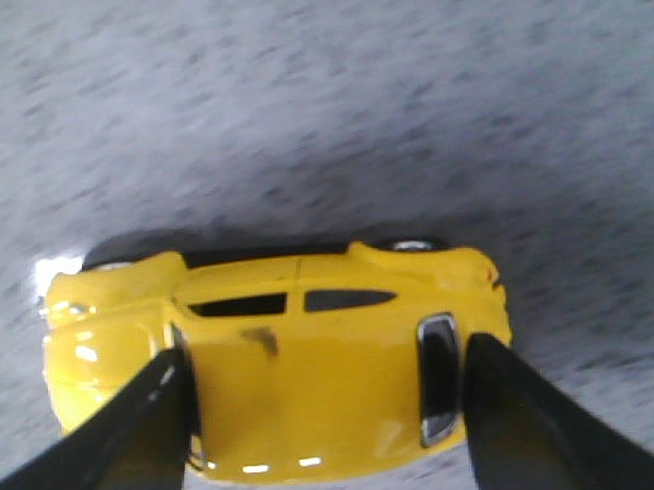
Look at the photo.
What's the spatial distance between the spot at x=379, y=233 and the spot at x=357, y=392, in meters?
0.050 meters

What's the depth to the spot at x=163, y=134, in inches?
5.7 inches

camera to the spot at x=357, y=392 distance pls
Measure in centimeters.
11.0 centimeters

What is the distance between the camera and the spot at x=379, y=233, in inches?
5.9 inches

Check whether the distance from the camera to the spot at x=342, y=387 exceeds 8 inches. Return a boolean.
false

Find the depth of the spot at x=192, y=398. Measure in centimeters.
10.9 centimeters

